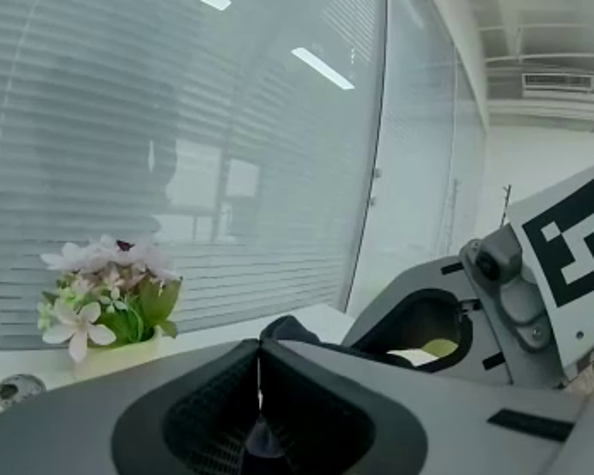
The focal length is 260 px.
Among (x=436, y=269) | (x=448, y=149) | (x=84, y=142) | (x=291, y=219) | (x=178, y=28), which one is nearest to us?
(x=436, y=269)

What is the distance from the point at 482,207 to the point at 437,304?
3.248 meters

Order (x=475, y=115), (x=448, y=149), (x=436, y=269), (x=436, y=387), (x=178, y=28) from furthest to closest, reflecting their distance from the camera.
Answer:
1. (x=475, y=115)
2. (x=448, y=149)
3. (x=178, y=28)
4. (x=436, y=269)
5. (x=436, y=387)

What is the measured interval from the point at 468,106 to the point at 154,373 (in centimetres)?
251.8

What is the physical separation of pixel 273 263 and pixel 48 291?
0.444 m

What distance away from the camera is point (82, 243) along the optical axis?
0.306 meters

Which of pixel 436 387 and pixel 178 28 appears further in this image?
pixel 178 28

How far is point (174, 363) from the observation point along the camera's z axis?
0.269ft

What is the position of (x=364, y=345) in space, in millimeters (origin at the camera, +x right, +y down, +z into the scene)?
(47, 75, 173)

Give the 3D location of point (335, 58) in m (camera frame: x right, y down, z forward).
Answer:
(0.114, -0.467, 0.596)

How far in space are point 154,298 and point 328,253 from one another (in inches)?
20.38

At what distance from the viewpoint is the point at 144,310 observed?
0.951 ft

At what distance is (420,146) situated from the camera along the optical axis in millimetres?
1080

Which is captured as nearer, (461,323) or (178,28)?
(461,323)

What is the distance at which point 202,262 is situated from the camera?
464 millimetres

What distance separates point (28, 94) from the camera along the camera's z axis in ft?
0.658

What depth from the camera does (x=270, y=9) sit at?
429mm

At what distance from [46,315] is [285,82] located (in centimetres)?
57.1

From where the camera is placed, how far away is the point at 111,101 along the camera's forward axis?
287mm

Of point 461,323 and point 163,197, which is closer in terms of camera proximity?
point 461,323

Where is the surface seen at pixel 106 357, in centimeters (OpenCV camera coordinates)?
(-21.6, 14.7, 24.1)

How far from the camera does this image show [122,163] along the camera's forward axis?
1.059 ft

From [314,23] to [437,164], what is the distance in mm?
1066
